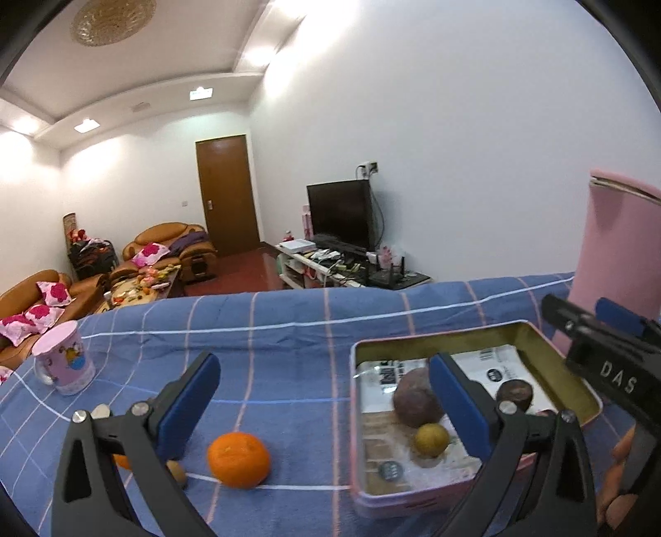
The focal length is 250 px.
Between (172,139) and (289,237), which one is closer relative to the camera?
(289,237)

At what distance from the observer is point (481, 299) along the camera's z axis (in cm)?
26.2

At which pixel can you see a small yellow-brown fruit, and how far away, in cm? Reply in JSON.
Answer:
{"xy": [432, 439], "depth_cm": 14.3}

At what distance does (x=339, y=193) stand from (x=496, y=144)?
42.40 inches

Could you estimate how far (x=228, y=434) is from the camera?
6.16 inches

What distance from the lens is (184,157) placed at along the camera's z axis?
3.377 m

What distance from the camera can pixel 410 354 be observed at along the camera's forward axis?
23.5 centimetres

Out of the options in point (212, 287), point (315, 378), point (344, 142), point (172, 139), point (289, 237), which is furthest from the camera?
point (172, 139)

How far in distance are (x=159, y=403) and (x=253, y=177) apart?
4568mm

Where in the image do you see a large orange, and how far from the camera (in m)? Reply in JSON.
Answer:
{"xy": [239, 459], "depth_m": 0.136}

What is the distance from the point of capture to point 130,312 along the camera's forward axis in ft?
1.048

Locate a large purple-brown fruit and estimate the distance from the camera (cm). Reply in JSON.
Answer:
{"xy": [415, 399], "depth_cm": 16.1}

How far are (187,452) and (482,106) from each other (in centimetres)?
135.1

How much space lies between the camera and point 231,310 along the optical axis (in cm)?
29.9

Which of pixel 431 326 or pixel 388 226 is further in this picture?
pixel 388 226

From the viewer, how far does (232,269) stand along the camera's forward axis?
11.430 ft

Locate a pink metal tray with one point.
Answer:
(434, 502)

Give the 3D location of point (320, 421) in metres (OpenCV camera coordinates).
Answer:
(-0.002, 0.123, 0.201)

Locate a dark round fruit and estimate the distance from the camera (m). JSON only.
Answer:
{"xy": [514, 393], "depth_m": 0.155}

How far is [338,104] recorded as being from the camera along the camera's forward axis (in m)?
1.600

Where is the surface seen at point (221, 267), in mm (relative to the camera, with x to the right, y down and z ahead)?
(-1534, -219, 3619)

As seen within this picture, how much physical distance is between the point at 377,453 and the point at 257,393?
5.31 inches

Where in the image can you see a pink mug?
(63,362)
